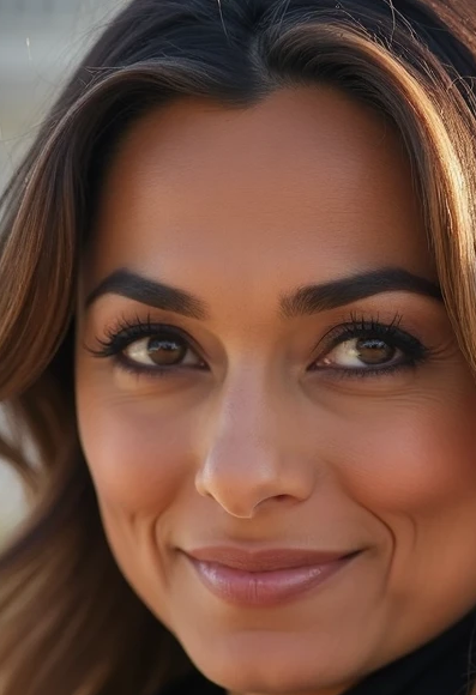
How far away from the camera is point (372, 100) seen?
6.62 ft

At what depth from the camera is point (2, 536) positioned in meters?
2.73

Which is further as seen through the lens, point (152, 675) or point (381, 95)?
point (152, 675)

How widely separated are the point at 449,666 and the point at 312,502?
22 cm

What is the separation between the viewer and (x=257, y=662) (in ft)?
6.68

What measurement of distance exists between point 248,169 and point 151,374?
242mm

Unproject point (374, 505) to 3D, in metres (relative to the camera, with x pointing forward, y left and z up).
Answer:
(1.97, -0.13, -0.15)

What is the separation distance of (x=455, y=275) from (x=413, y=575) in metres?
0.30

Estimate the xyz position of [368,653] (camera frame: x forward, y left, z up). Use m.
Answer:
(2.00, -0.13, -0.30)

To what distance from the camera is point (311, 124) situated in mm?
2033

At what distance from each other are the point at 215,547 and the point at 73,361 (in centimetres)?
45

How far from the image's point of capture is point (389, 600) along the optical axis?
2.00 meters

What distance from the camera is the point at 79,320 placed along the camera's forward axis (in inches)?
88.3

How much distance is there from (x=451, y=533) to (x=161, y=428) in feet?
1.06

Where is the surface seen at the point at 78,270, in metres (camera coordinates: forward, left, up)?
(2.24, 0.17, 0.08)

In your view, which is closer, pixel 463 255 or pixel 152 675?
pixel 463 255

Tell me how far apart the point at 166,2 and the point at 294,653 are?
0.72m

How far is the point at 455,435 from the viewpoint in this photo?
199cm

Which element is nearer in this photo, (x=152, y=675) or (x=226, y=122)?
(x=226, y=122)

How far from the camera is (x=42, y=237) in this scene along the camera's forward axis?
7.20ft

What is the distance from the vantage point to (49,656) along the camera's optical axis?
104 inches
